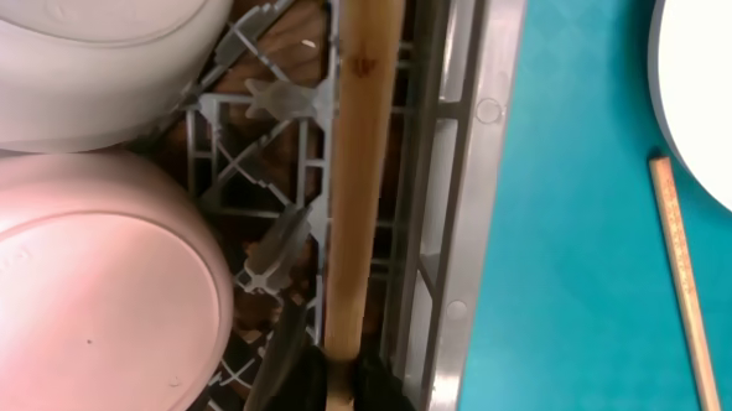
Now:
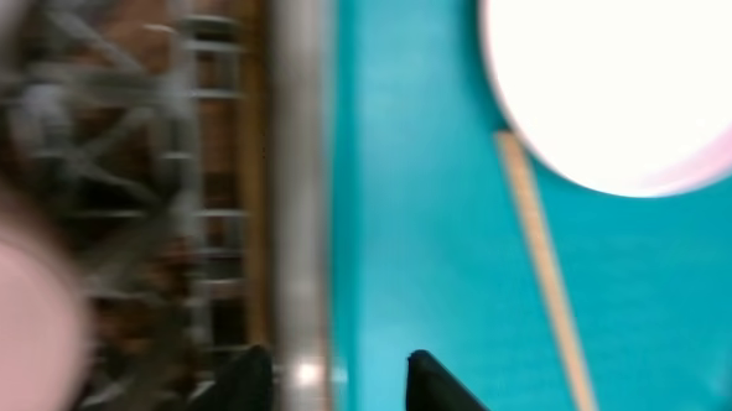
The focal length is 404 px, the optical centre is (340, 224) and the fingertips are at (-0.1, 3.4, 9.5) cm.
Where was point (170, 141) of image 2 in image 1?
[315, 151]
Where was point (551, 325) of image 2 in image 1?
[691, 377]
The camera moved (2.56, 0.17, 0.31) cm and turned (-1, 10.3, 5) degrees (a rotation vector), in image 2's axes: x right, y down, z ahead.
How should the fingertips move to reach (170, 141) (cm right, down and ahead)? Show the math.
Match in image 1: (315, 151)
Lens distortion: small
With the camera's turn undone = (315, 151) rotated by (1, -10.3, -5) degrees = (233, 147)
Parallax in x = 233 - 170 = 63 px
Pixels from centre = 233 - 340 = -107 px
Depth = (focal length * move right - pixels from centre * move ahead) / parallax = (404 * 2.56 - (-107) * 0.31) / 63 = (1034.24 - (-33.17)) / 63 = 1067.41 / 63 = 16.9 cm
Right of the camera = (x - centre x) * depth / focal length = (170 - 340) * 16.9 / 404 = -7.1 cm
Down from the camera = (y - centre y) * depth / focal length = (141 - 224) * 16.9 / 404 = -3.5 cm
Offset = (right, down, depth) - fingertips = (-7.1, -3.5, 16.9) - (-0.1, 3.4, 9.5) = (-7.0, -6.9, 7.4) cm
Would closing now pinch that exact spot? no
